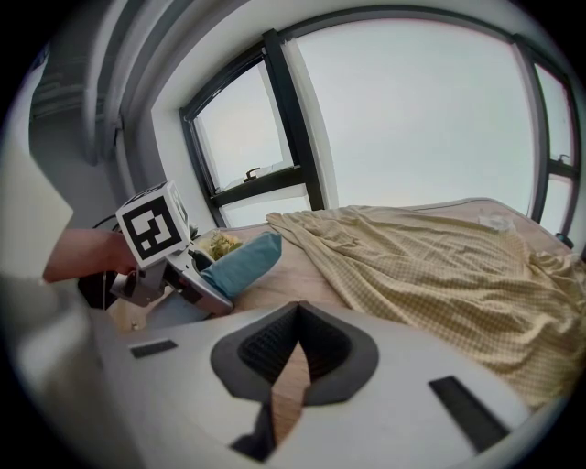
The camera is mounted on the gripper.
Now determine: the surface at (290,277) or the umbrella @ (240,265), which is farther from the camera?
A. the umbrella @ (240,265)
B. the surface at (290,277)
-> B
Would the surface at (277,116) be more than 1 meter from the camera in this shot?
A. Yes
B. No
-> B
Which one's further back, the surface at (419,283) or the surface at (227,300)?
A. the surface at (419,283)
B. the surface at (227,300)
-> B
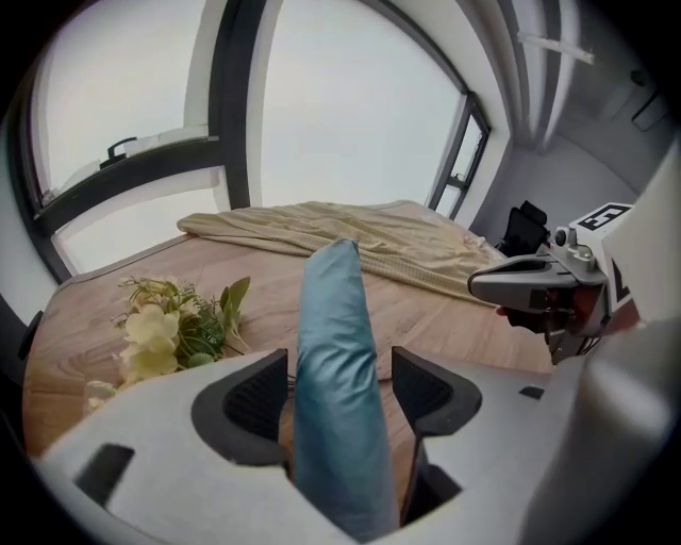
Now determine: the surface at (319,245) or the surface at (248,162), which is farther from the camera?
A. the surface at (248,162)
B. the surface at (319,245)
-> A
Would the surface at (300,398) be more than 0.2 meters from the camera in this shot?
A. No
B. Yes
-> A
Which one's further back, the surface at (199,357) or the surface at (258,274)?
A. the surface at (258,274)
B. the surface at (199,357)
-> A
